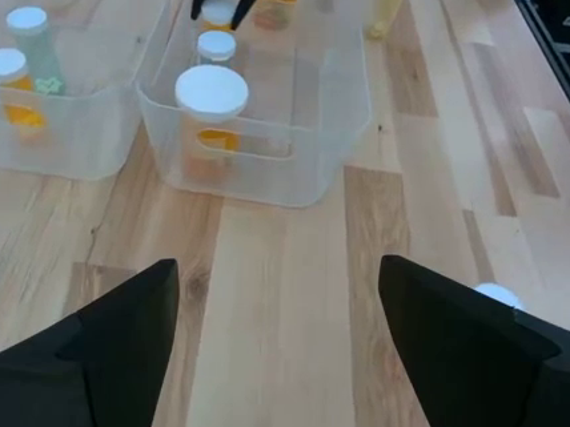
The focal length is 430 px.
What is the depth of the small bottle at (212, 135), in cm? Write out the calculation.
Physical size ≈ 7.6 cm
Endpoints: (212, 65), (212, 184)
Size in pixels = 184 − 65 = 119 px
Depth = focal length × physical size ÷ size in pixels = 430 × 7.6 ÷ 119 = 27.5 cm
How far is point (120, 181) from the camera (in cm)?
30.4
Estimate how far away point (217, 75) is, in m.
0.272
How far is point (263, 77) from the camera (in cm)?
38.9
